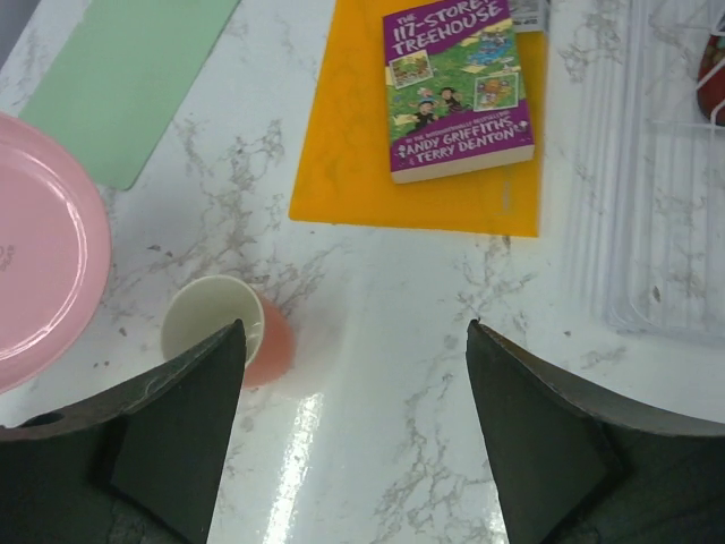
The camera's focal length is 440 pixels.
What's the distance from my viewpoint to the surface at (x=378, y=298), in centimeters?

40.8 cm

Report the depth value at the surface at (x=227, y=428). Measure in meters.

0.126 m

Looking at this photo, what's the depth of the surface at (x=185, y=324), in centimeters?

33.9 cm

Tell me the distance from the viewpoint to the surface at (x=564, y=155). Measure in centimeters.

42.0 cm

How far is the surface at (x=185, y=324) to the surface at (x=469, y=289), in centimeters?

24.0 cm

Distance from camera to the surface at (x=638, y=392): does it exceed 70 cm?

No

